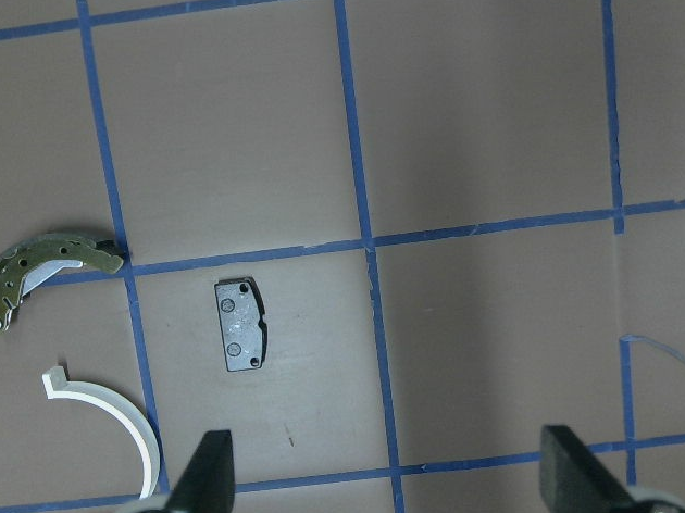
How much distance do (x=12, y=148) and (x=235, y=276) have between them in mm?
245

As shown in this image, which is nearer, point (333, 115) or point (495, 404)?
point (333, 115)

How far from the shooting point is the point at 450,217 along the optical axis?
486mm

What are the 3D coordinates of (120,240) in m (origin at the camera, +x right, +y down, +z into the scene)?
(-0.217, -0.015, 0.494)

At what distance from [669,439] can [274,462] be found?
1.323 ft

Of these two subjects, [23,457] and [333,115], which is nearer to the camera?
[333,115]

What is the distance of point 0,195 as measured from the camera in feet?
1.606

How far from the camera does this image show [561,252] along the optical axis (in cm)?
48.9

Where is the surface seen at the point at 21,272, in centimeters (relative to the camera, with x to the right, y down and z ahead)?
(-30.0, 1.5, 47.2)

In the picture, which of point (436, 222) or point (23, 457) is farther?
point (23, 457)

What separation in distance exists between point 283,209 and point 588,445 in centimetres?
39.0

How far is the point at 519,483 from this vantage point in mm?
517

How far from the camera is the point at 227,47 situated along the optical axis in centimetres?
47.0

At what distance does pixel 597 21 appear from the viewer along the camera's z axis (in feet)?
1.517

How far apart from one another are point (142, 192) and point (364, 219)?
21.6 centimetres

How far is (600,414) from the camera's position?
0.507 metres

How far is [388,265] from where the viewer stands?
493 mm

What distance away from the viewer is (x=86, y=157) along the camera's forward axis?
484 mm

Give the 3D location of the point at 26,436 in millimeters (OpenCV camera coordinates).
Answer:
(-326, 186, 519)

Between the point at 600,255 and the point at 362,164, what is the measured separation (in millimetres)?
247

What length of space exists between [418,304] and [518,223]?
4.90 inches
